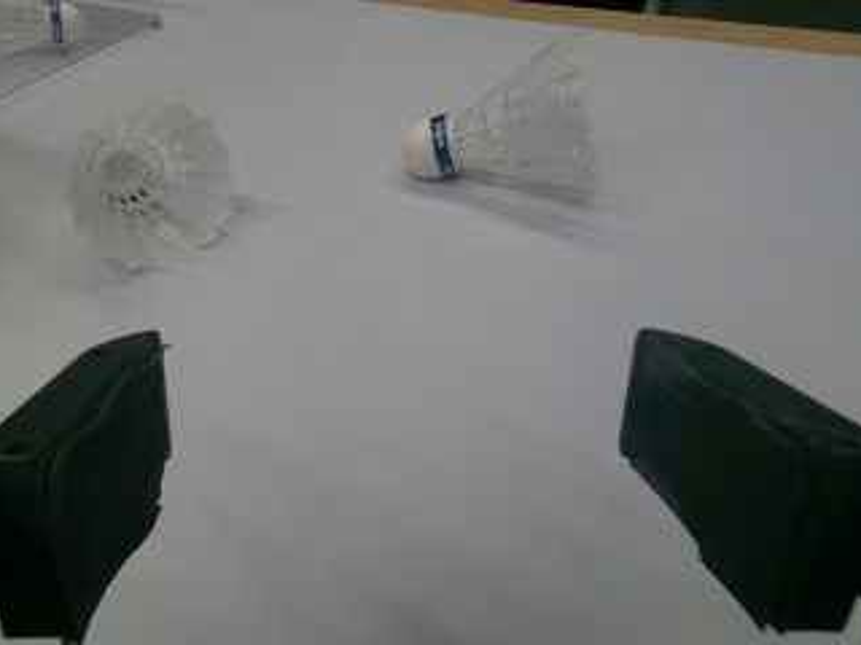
Question: Suppose the image were accidentally flipped horizontally. Would the white shuttlecock @ 152,176 then show up to the right or left of the resting shuttlecock @ 1,25?
Answer: left

Question: If the picture were gradually cropped from its right side, which of the white shuttlecock @ 152,176 or the resting shuttlecock @ 1,25 would survive longer?
Answer: the resting shuttlecock

Question: Of the white shuttlecock @ 152,176 and the resting shuttlecock @ 1,25, is the resting shuttlecock @ 1,25 the one that isn't nearer the camera?
Answer: yes

Question: Reading the image from its top edge downward, does the resting shuttlecock @ 1,25 come after the white shuttlecock @ 152,176?
Answer: no

